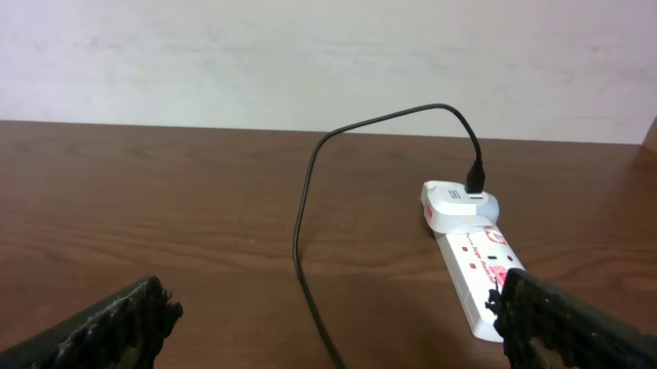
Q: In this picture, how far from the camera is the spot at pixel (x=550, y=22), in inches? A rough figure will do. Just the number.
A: 21
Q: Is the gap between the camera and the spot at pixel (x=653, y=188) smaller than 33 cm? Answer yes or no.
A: no
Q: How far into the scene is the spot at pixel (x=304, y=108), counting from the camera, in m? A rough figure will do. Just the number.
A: 0.60
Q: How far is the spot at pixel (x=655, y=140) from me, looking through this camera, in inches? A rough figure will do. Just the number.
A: 23
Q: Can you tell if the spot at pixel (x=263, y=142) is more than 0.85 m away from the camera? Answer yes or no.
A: no
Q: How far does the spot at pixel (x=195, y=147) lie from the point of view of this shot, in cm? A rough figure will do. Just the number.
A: 56
